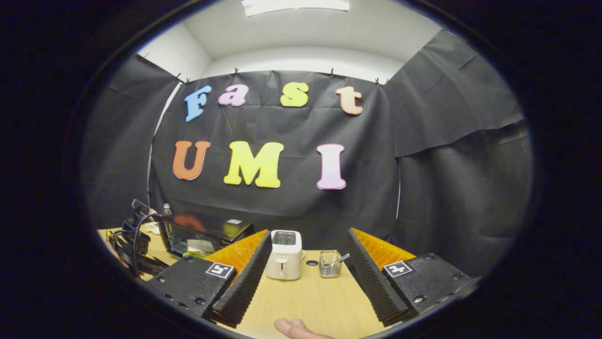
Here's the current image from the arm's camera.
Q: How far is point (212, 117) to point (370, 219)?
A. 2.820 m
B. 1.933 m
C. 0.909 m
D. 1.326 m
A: D
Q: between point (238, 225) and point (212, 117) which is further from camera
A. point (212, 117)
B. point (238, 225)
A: A
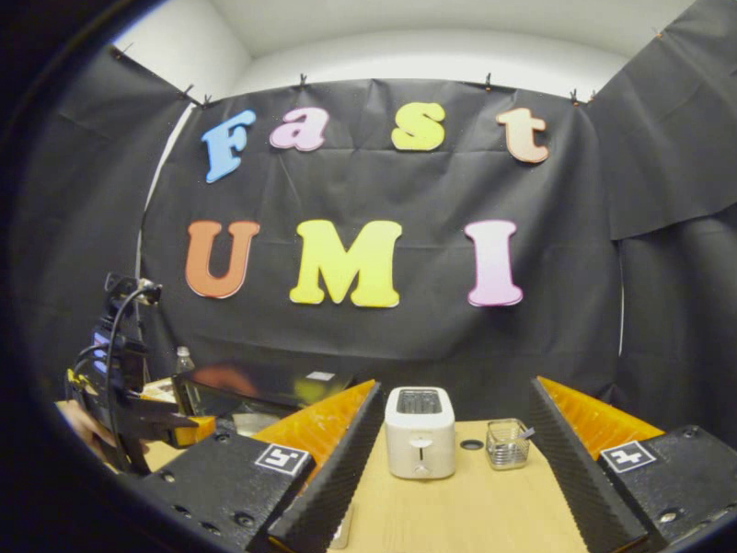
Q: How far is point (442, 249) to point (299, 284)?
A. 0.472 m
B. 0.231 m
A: A
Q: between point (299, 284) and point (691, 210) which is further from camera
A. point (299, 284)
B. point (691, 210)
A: A
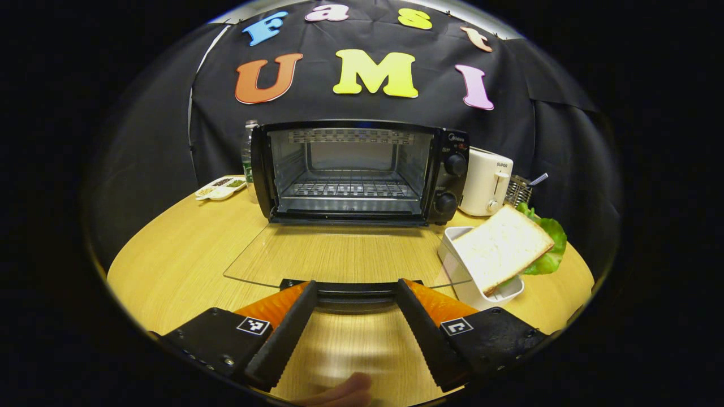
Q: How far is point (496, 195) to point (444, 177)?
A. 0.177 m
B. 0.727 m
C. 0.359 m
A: A
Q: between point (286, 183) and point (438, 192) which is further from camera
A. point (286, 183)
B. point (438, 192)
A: A
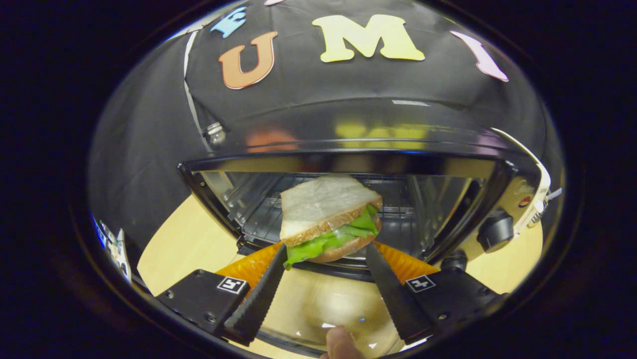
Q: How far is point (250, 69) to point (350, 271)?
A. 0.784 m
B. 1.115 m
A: A
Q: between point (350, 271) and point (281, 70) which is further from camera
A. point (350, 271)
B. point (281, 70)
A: B
